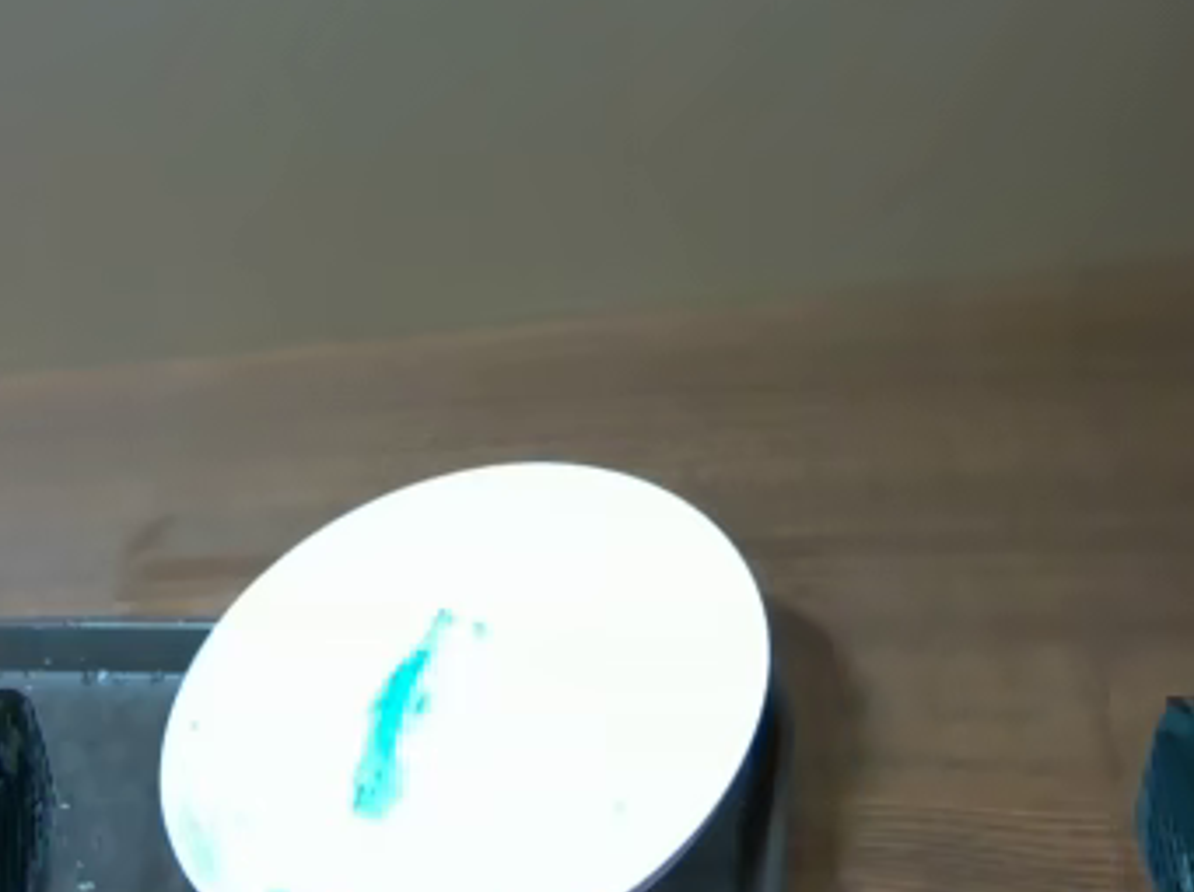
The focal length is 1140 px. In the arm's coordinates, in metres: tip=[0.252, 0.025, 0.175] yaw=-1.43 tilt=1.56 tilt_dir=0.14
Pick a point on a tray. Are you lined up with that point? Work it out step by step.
Tray: pixel (12, 652)
Going straight down, the gripper lands: below the picture
Error right in the picture ≈ -0.259 m
Error up in the picture ≈ 0.268 m
Picture right, in the arm's axes = (cos(yaw), sin(yaw)) = (cos(-1.43), sin(-1.43)) = (0.140, -0.990)
Picture up, in the arm's axes = (-sin(yaw), cos(yaw)) = (0.990, 0.140)
Move = error right × picture right + error up × picture up = -0.259 × (0.140, -0.990) + 0.268 × (0.990, 0.140) = (0.229, 0.294) m
New position = tip + move = (0.252, 0.025) + (0.229, 0.294) = (0.481, 0.319) m
Distance to move = √(0.229² + 0.294²) = 0.373 m
Lined up (within 0.02 m)? 0.373 ≥ 0.02, so no
